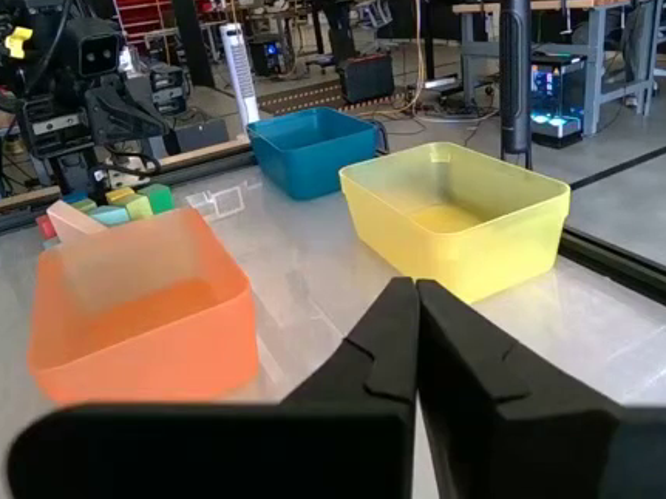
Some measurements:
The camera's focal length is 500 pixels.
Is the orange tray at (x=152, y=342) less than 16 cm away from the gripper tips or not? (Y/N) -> N.
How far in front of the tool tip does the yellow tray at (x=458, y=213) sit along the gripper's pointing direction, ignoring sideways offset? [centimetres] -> About 38.2 cm.
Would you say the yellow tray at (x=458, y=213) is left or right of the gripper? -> Right.
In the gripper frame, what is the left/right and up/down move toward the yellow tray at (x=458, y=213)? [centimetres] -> 8.7 cm to the right, 11.3 cm down.
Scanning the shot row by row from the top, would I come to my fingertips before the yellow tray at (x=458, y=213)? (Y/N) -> N.
